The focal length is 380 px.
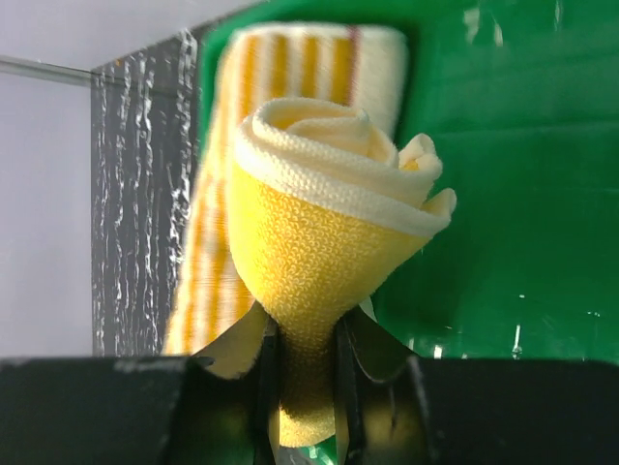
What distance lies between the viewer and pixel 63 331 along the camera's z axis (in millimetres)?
921

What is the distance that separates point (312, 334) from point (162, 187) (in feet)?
1.540

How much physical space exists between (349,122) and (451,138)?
0.374 ft

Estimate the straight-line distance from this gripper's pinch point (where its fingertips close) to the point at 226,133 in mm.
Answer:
102

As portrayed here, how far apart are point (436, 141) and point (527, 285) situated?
0.280 feet

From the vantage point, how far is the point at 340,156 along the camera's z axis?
0.084 m

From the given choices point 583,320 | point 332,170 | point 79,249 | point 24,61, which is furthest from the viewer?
point 79,249

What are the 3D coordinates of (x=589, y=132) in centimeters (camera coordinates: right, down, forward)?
(11.2, -4.2, 15.2)

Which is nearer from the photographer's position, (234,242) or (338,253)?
(338,253)

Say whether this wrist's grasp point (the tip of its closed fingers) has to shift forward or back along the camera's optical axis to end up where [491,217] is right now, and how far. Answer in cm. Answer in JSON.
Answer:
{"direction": "forward", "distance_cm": 3.4}

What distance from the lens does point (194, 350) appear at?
209 mm

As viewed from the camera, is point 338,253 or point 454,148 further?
point 454,148

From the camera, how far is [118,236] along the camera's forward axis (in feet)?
2.271

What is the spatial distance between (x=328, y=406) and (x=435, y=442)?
0.089m

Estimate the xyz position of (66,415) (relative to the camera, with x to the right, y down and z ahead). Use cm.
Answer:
(-2.0, 1.5, 3.1)

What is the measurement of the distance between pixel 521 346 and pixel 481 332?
19 mm

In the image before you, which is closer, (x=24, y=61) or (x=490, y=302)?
(x=490, y=302)

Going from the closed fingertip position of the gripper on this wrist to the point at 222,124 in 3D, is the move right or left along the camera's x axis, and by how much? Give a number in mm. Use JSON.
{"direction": "left", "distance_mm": 48}

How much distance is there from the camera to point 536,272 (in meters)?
0.170

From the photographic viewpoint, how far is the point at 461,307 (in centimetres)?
19.7

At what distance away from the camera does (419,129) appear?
0.209 m

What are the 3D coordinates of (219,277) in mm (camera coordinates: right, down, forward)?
(-51, 22, 206)

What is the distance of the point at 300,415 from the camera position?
4.50 inches

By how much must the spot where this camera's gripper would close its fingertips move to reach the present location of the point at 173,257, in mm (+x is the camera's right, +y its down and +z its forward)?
(-181, 7, 345)

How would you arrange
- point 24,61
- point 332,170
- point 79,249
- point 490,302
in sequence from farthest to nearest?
point 79,249, point 24,61, point 490,302, point 332,170

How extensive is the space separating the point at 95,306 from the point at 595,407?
3.312 ft

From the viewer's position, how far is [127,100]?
0.614 metres
